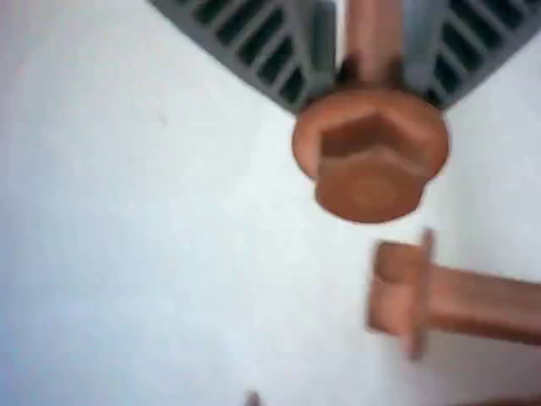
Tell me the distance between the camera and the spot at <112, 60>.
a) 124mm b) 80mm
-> a
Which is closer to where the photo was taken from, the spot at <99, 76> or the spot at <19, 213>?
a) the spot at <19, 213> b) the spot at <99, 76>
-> b
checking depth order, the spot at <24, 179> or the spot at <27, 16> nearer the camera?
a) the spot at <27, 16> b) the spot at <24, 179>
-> a
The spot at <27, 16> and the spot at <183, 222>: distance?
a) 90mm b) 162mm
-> a
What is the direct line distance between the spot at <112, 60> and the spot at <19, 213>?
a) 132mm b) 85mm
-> b
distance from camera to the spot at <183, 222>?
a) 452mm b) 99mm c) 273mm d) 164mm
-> d
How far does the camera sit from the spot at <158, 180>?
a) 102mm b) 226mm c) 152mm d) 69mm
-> c
